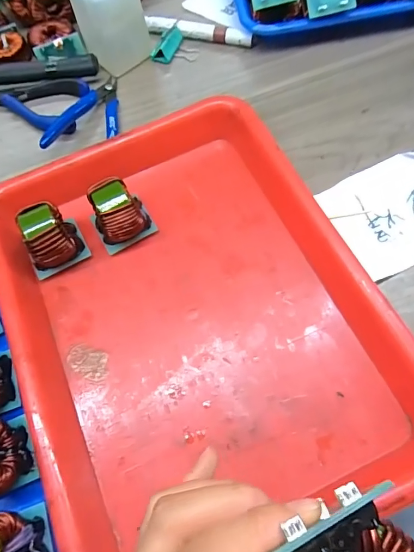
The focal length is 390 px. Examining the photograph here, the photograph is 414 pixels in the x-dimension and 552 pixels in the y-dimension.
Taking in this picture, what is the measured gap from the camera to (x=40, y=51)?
1.383 feet

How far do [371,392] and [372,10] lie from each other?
38.6cm

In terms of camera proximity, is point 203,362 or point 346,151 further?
point 346,151

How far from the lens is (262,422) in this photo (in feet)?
0.899

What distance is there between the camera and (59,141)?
0.406 m

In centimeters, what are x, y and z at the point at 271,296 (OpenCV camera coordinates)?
(5.1, 1.6, 31.2)

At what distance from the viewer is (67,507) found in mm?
236

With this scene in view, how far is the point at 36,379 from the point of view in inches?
10.67

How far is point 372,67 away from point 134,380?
0.392 m

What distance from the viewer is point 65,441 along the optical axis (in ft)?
0.861

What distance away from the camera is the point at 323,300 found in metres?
0.305

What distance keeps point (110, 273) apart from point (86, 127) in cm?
18.2

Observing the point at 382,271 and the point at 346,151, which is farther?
the point at 346,151

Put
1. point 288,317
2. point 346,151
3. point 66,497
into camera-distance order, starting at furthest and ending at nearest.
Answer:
point 346,151
point 288,317
point 66,497

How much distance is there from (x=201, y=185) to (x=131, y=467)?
23.8 centimetres

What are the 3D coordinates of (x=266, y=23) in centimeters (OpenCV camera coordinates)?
(6.3, -26.7, 41.6)

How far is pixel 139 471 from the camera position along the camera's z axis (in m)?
0.270

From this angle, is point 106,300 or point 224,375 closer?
point 224,375

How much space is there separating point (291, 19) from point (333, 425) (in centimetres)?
40.0

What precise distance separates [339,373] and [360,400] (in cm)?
2.2

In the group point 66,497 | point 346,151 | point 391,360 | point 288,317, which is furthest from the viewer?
point 346,151

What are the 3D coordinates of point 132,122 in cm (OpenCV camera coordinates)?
(-7.7, -15.9, 40.6)

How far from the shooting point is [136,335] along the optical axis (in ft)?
1.015
